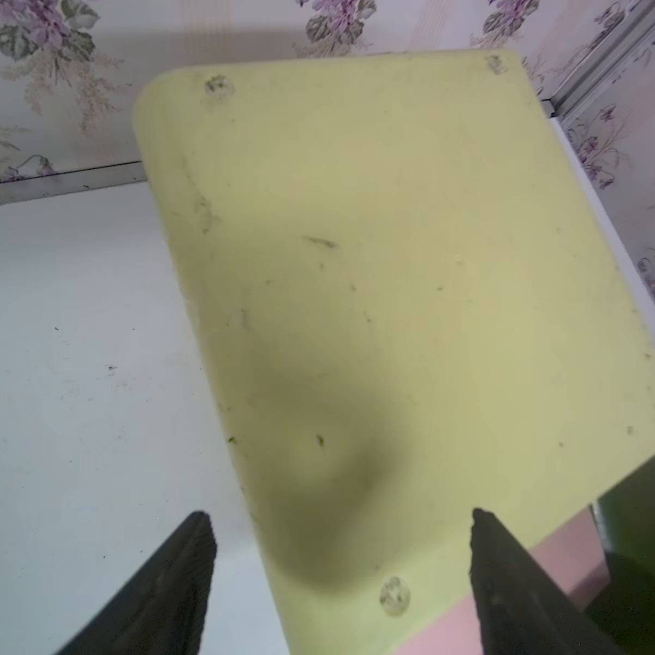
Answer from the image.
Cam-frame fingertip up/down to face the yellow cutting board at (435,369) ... up
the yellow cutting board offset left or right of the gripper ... 3.0 cm to the right
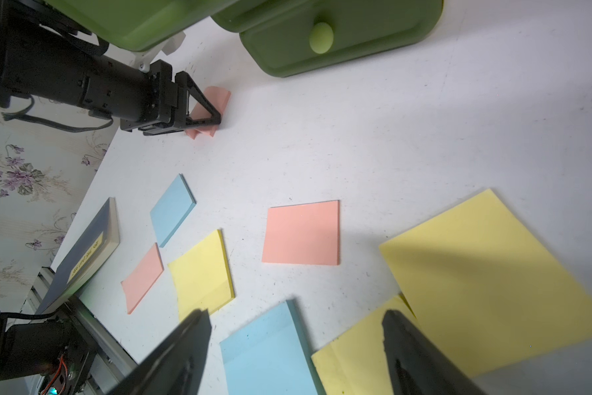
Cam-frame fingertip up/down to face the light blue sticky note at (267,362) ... down
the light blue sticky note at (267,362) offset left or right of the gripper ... 1.9 cm to the left
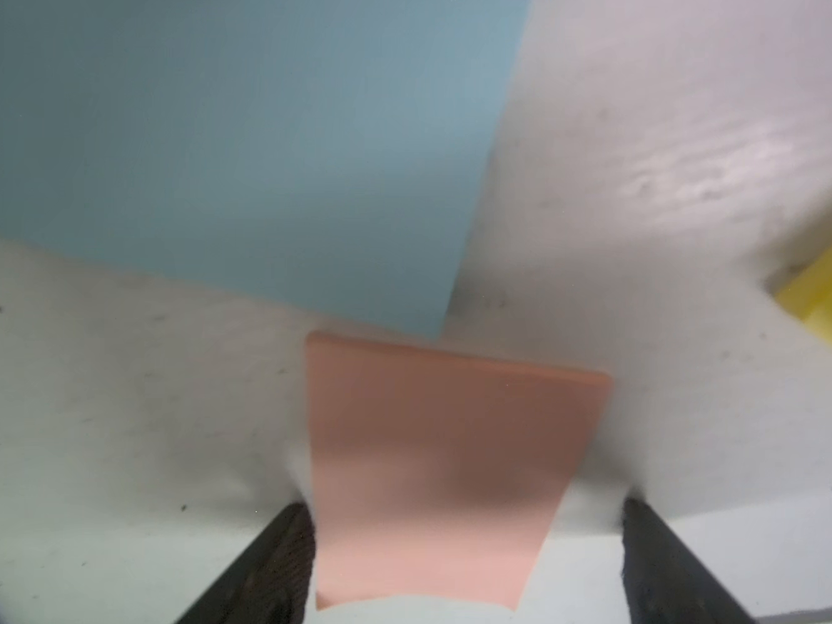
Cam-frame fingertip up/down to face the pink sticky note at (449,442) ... up
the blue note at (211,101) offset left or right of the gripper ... 2.8 cm to the left
